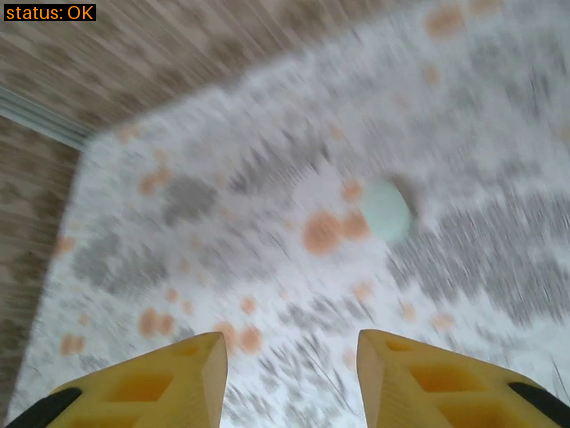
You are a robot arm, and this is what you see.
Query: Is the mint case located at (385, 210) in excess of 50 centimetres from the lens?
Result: No
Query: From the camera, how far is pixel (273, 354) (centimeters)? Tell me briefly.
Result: 36.6 centimetres or so.
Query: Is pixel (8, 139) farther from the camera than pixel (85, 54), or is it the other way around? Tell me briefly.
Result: My answer is pixel (8, 139).
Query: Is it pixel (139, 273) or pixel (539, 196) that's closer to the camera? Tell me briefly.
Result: Pixel (539, 196) sits closer.
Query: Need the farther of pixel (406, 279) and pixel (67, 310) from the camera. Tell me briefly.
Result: pixel (67, 310)
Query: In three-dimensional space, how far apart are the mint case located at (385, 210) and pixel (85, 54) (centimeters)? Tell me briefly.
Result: Estimated: 59.1 centimetres.
